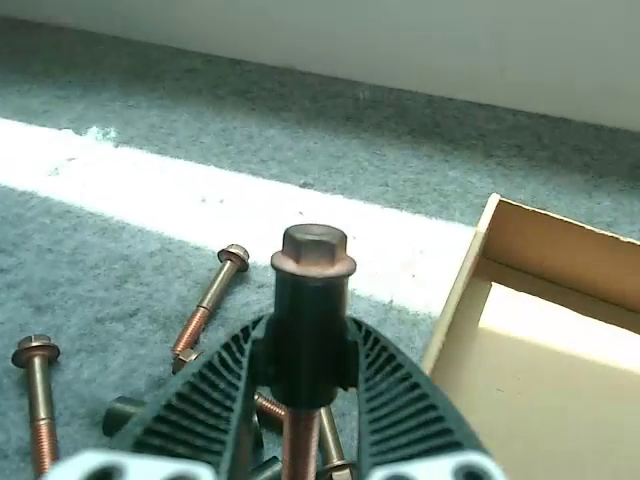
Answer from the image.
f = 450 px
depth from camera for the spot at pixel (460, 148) 15.3 inches
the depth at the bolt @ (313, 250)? 4.2 inches
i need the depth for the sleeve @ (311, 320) 4.3 inches
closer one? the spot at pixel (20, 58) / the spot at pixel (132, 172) the spot at pixel (132, 172)
